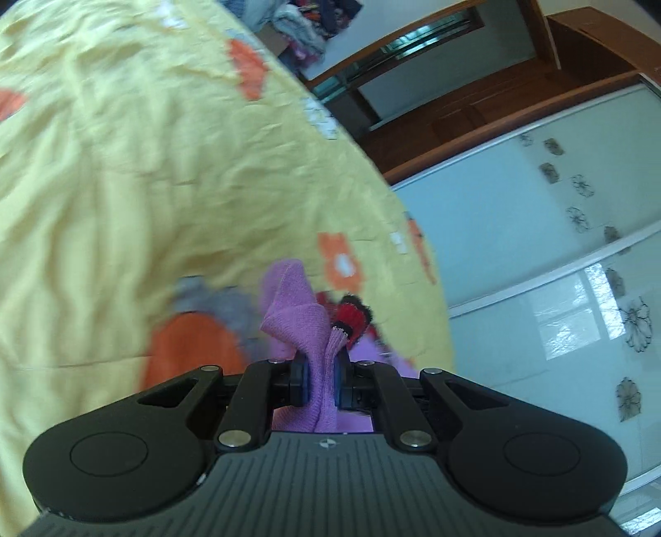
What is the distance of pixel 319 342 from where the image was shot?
0.440 feet

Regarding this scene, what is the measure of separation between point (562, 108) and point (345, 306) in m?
1.692

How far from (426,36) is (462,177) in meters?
3.077

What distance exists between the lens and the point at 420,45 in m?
2.942

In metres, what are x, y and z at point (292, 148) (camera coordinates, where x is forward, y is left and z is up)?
(0.397, 0.048, 0.177)

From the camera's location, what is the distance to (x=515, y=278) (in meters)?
0.944

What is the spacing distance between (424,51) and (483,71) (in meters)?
0.831

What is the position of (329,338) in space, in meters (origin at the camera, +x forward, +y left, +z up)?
(0.138, -0.001, -0.028)

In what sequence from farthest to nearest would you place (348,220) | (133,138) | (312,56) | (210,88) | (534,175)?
(312,56) → (534,175) → (348,220) → (210,88) → (133,138)

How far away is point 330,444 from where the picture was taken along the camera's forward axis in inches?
2.41

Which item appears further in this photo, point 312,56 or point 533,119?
point 312,56

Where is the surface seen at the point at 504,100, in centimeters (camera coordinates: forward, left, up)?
(176.6, -134.2, 134.6)

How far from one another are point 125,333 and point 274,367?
0.115 meters

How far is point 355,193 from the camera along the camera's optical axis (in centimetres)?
52.6

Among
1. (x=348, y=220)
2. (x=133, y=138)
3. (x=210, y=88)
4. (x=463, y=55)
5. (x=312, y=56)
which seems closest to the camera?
(x=133, y=138)

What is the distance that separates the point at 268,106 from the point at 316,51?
1.692m

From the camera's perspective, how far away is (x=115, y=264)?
6.17 inches

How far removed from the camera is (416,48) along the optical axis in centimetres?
297.9

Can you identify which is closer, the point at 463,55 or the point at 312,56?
the point at 312,56

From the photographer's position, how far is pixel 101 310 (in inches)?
5.61

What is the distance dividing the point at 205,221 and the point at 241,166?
0.093 meters

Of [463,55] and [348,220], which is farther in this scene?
[463,55]

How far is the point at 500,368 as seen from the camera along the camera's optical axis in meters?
0.844
